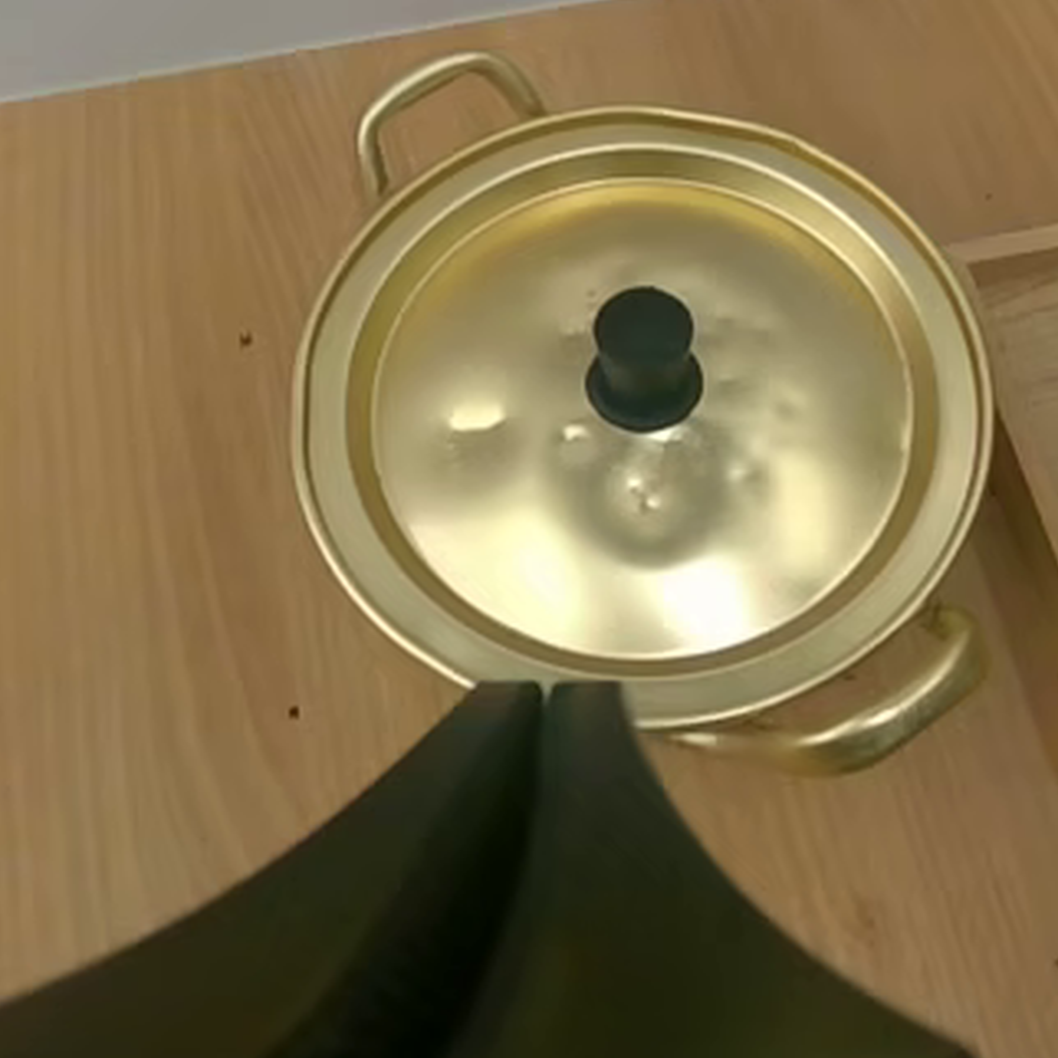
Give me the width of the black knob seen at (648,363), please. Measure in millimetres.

23 mm

